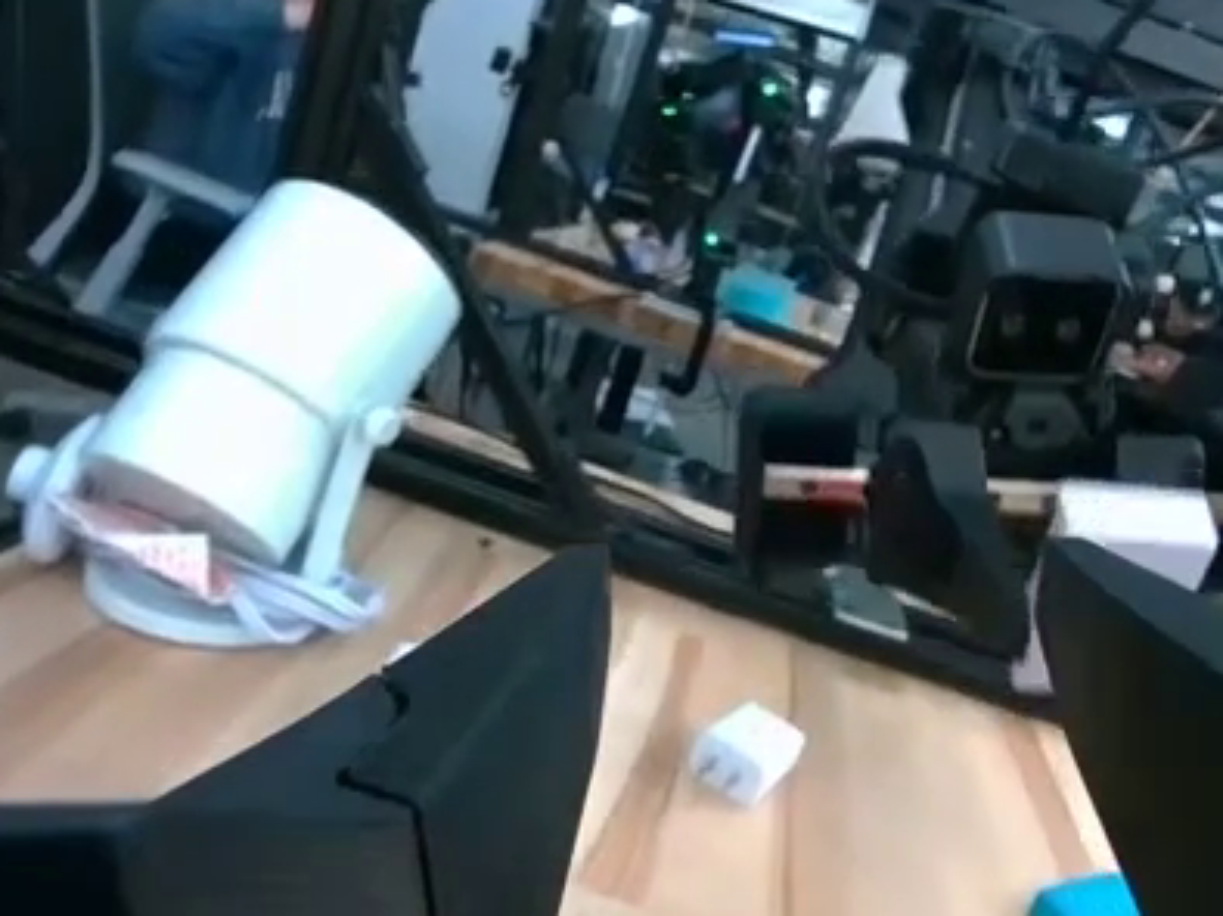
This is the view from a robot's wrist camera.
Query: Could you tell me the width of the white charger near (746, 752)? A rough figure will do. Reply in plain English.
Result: About 4 cm.
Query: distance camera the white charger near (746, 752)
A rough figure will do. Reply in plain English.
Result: It's about 47 cm away.
